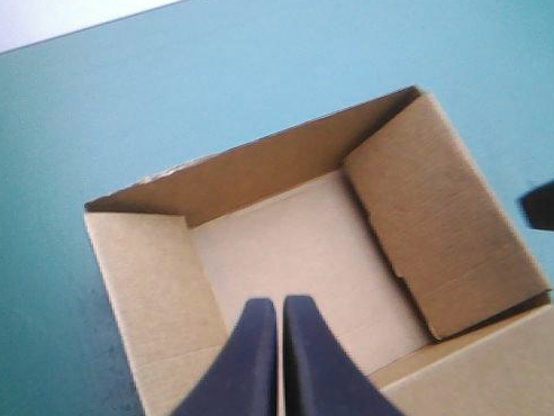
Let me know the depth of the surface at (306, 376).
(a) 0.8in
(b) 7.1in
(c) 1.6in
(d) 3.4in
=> d
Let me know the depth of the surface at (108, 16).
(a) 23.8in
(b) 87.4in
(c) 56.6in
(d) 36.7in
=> a
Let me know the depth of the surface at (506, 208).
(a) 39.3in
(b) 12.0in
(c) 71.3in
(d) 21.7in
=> d
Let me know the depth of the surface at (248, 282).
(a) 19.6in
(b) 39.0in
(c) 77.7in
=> a
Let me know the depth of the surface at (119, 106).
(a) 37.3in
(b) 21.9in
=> b
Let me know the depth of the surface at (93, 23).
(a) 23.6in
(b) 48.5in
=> a
